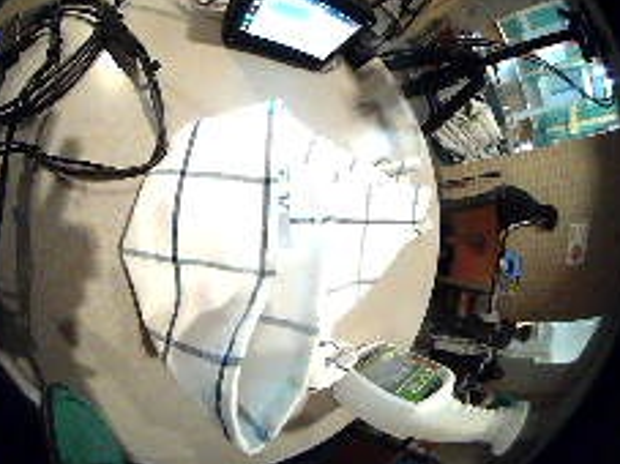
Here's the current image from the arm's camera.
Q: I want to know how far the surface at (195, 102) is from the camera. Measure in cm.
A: Roughly 13.4 cm.
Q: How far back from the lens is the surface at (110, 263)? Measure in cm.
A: The surface at (110, 263) sits about 10.6 cm away.
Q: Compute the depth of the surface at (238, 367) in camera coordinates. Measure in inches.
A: 3.0 in.
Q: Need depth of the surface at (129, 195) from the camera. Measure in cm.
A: Around 11.2 cm.
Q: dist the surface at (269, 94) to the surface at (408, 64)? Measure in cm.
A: Around 33.5 cm, point to point.
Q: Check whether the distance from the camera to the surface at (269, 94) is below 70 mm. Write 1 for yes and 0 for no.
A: 0
